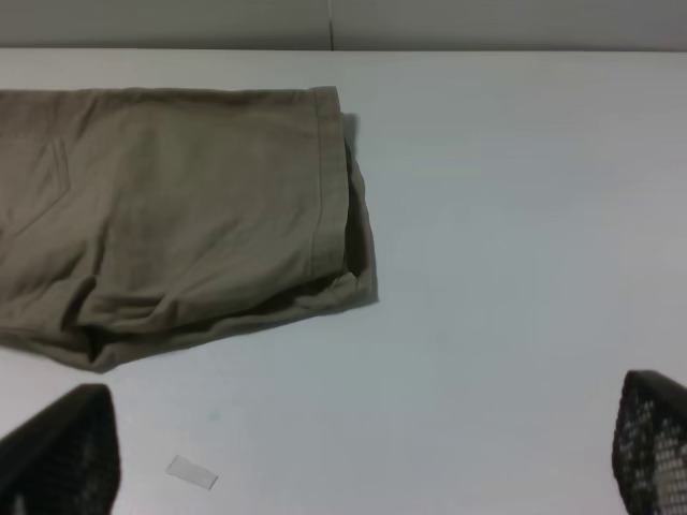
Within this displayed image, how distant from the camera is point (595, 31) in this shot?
677 millimetres

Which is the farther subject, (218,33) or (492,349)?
(218,33)

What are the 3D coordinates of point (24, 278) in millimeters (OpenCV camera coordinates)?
(-228, 14, 469)

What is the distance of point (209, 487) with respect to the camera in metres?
0.395

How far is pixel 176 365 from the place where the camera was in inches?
17.78

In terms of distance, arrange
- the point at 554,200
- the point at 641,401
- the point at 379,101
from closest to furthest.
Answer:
the point at 641,401 → the point at 554,200 → the point at 379,101

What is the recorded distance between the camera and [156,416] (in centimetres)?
42.7

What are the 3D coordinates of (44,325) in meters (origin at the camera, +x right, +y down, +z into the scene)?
(-0.199, 0.045, 0.436)

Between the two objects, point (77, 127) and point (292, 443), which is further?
point (77, 127)

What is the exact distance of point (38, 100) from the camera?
2.107ft

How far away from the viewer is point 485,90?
0.647m

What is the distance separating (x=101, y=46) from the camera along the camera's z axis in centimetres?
72.6

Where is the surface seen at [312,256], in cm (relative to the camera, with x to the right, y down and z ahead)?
(-2.4, -0.1, 47.1)

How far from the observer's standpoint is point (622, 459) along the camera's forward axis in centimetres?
11.5

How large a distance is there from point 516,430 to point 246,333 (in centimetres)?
19.4

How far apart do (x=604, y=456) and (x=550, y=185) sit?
24.1 centimetres

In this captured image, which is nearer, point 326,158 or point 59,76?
point 326,158

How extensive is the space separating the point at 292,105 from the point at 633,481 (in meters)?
0.531

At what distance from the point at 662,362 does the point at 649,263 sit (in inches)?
3.46

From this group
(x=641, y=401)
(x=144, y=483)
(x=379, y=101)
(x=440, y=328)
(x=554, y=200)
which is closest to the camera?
(x=641, y=401)

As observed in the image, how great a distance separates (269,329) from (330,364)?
5.2 cm

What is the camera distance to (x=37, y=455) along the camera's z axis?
3.49 inches

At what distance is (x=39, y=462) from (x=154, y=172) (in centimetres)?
49.5
